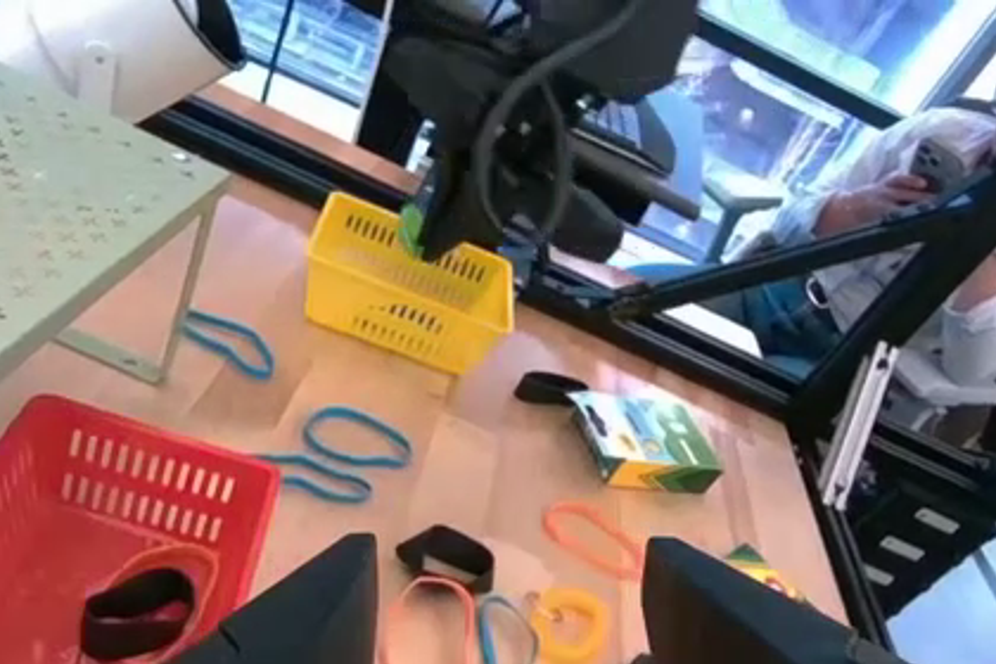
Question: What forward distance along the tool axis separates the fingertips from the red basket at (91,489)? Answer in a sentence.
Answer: Along the tool axis, the red basket at (91,489) sits beyond the tool tip by 232 mm.

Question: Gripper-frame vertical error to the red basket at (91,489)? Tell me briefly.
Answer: It's 91 mm down in the gripper's frame.

